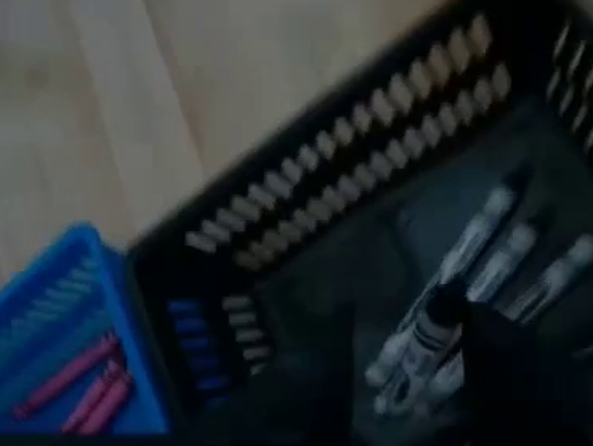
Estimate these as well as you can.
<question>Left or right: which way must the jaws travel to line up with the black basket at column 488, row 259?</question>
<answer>In the photo, the black basket at column 488, row 259 is found to the right of the gripper.</answer>
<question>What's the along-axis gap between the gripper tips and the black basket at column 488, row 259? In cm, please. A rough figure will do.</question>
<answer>Counting only the direction the gripper points, the black basket at column 488, row 259 is ahead of the jaw tips by 6 cm.</answer>
